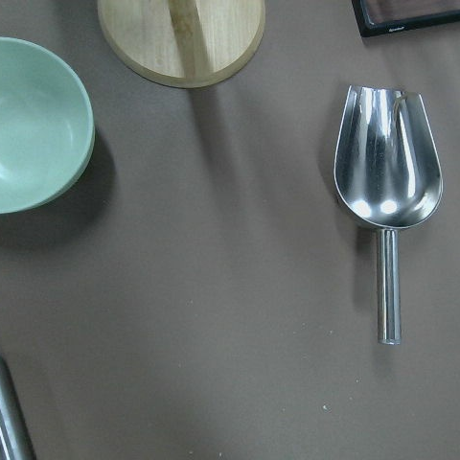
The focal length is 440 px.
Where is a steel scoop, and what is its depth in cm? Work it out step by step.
Pixel: (389, 163)
Endpoints: (388, 89), (388, 344)
Apparent size = 344 − 89 = 255 px
Real size ≈ 23.4 cm
Distance = focal length × real size ÷ apparent size = 440 × 23.4 ÷ 255 = 40.4 cm
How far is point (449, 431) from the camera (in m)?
0.406
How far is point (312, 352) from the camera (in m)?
0.396
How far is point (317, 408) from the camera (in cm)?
39.2
